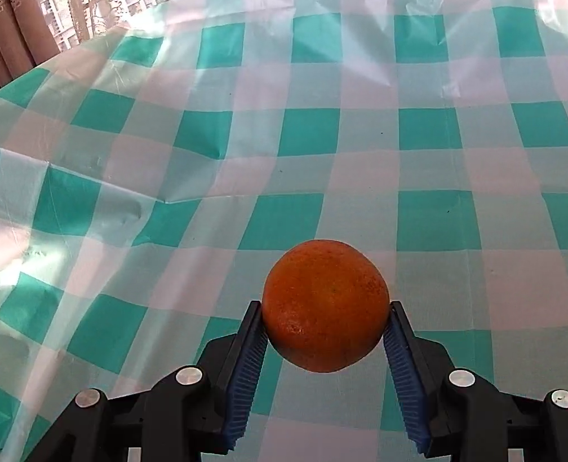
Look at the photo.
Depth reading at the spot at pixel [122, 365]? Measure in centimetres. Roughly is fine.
21 cm
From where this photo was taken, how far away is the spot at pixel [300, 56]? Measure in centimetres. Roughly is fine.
34 cm
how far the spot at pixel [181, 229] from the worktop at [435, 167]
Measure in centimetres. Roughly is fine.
21 cm
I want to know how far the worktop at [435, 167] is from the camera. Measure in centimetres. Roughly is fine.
25 cm
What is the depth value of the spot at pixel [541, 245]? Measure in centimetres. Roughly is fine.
18 cm
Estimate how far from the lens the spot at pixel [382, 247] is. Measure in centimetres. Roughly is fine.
22 cm
